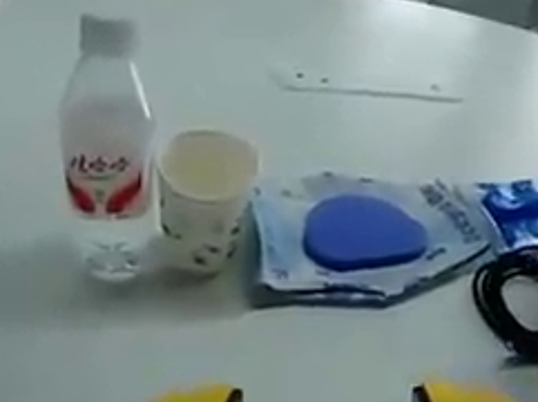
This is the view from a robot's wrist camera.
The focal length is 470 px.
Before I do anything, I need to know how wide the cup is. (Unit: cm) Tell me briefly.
About 5.3 cm across.
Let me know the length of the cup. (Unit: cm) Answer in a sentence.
I'd say 9.6 cm.
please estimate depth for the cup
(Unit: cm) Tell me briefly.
Estimated at 30.2 cm.
